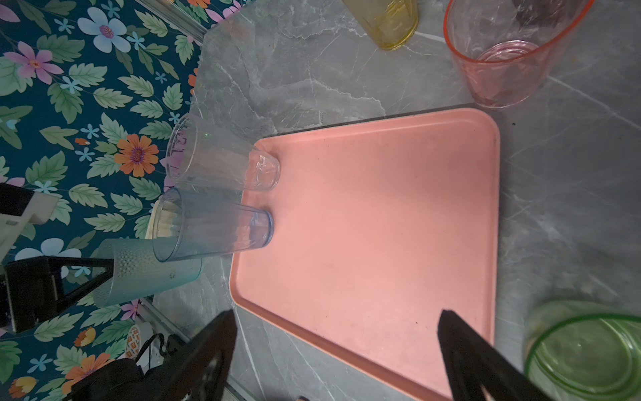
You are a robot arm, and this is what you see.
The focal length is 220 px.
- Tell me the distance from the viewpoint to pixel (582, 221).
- Approximately 17.9 centimeters.
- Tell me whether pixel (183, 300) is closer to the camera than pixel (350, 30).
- No.
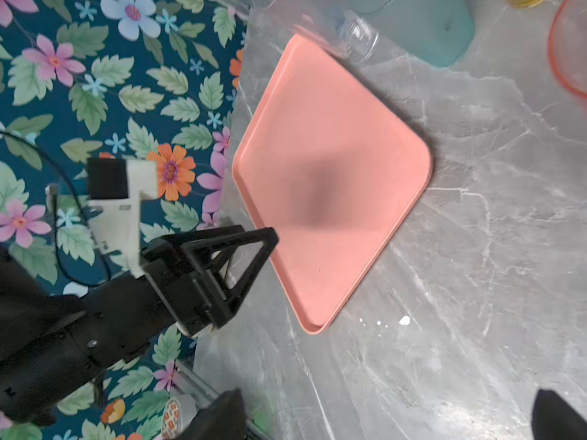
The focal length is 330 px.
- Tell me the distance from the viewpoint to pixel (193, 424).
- Approximately 8.5 centimeters.
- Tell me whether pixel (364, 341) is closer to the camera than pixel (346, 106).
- Yes.
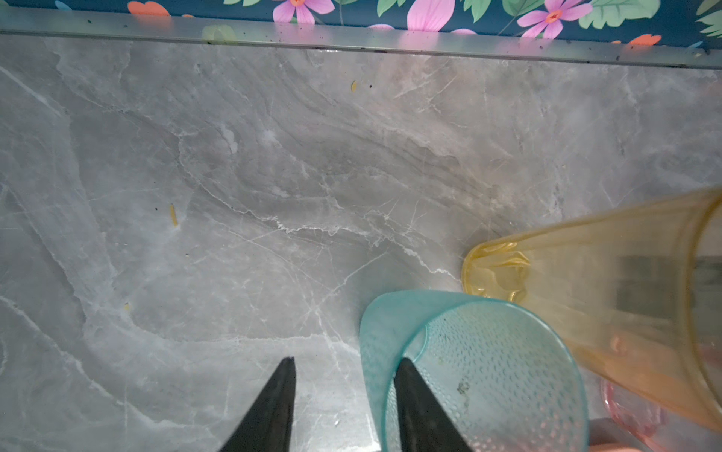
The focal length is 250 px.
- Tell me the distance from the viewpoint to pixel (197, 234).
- Approximately 19.4 centimeters.
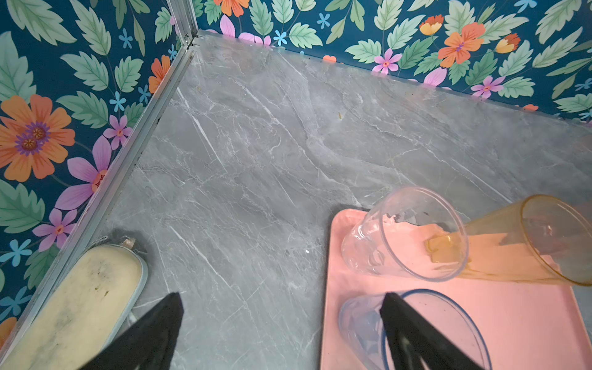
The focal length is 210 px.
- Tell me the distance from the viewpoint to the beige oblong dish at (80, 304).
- Approximately 21.9 centimeters.
